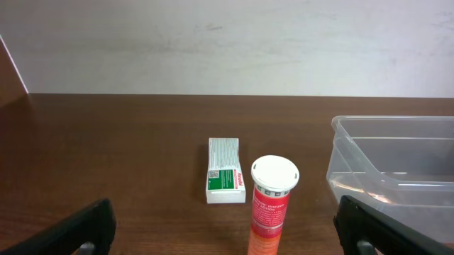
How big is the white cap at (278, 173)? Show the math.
Actual size ≈ 3.4 cm
Edge pixels: (251, 173), (299, 173)
Size in the image = 299 − 251 = 48 px
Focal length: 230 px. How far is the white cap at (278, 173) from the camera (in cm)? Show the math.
Depth = focal length × actual size ÷ size in the image = 230 × 3.4 ÷ 48 = 16.3 cm
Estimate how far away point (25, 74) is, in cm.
59.9
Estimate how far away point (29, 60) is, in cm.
58.2
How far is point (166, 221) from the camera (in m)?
0.284
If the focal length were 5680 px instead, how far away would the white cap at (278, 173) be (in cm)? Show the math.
Depth = focal length × actual size ÷ size in the image = 5680 × 3.4 ÷ 48 = 402.3 cm
